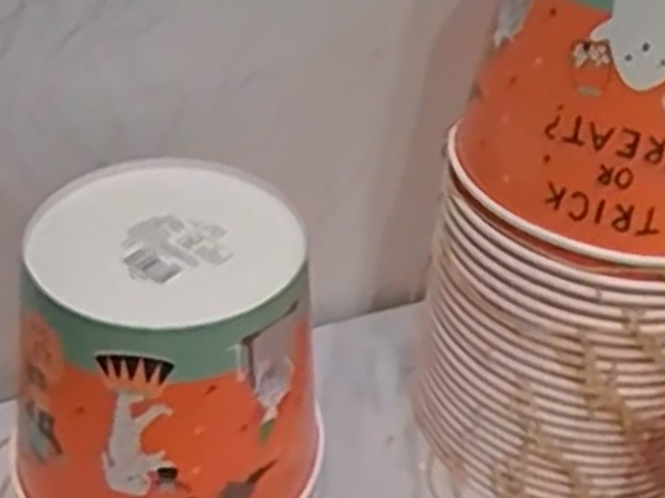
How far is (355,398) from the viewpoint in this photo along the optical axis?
24.10 inches

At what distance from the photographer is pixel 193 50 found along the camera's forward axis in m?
0.519

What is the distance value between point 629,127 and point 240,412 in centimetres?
20.8

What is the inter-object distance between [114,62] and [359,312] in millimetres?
250

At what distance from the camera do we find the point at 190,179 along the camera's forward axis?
49.7cm

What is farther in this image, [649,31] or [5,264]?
[5,264]

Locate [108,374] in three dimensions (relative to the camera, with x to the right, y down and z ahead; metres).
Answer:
(-0.094, 0.052, 0.421)

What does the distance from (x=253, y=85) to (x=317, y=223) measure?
10.3cm

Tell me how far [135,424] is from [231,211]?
4.40 inches

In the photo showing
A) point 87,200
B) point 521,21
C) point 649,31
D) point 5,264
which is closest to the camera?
point 649,31

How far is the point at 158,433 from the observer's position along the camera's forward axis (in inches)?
17.23

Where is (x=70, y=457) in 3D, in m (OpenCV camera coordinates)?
(-0.119, 0.094, 0.458)

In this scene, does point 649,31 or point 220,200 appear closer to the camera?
point 649,31

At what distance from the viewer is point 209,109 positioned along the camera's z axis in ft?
1.788

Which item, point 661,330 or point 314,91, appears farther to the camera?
point 314,91

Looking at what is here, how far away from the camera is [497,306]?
48.1cm

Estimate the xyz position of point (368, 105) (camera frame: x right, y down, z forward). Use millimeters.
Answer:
(21, -84, 571)

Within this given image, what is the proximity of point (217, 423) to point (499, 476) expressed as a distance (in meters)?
0.170

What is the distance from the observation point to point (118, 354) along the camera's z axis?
0.415 metres

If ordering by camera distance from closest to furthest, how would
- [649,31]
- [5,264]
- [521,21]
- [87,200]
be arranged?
[649,31], [521,21], [87,200], [5,264]

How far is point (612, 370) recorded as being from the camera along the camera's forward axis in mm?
469

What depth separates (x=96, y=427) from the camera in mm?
440

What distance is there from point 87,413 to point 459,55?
11.46 inches
